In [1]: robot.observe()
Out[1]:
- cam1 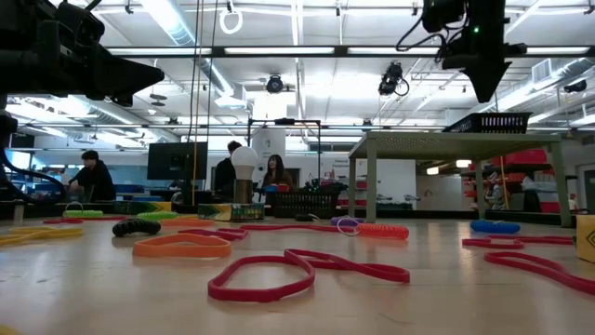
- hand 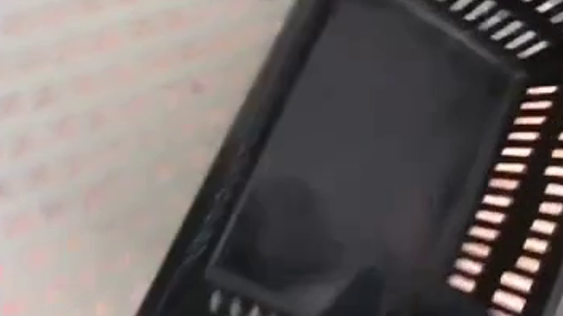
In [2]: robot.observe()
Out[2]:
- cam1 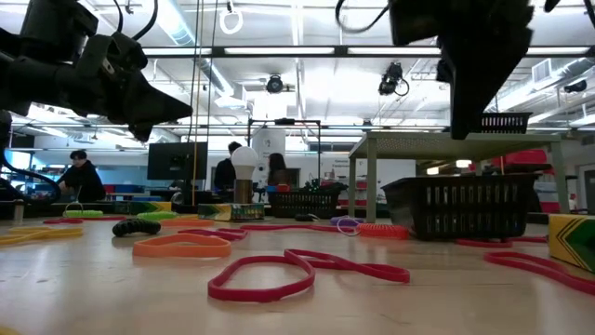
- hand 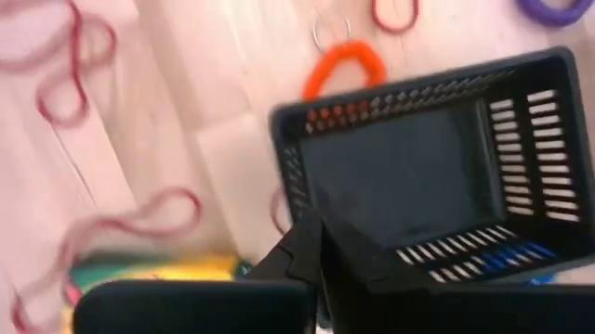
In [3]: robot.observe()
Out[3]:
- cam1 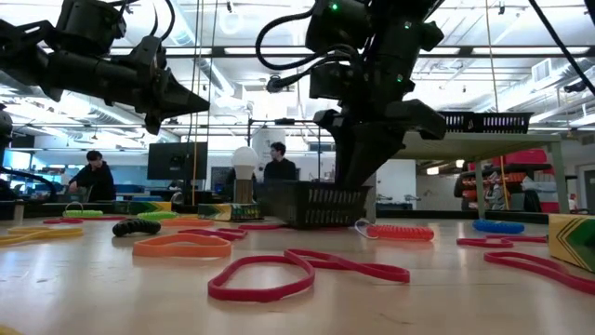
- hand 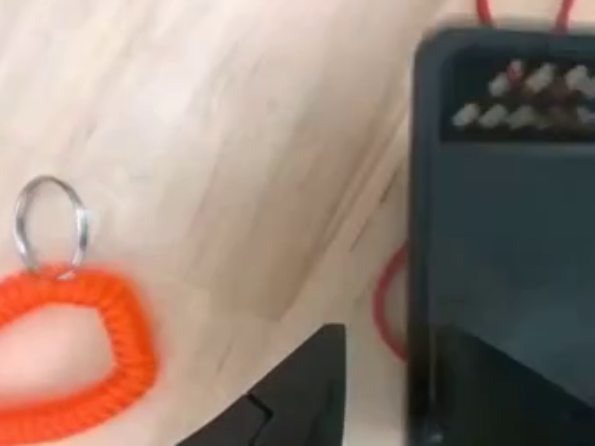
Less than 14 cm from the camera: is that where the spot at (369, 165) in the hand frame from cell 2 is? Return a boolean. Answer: false
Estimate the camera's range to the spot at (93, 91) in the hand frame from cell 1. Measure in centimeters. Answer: 32.0
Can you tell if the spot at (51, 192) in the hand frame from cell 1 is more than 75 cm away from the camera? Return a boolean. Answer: false
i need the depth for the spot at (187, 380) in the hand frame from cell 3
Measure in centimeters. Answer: 15.0
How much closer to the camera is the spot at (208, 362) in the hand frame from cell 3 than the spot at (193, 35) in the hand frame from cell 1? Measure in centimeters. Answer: 18.3
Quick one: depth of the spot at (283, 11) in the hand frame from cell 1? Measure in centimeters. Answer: 34.6
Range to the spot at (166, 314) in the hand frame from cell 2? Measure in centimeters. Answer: 3.4
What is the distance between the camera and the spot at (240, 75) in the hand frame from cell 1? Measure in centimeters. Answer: 33.9
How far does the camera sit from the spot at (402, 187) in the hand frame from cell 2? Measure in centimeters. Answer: 20.4
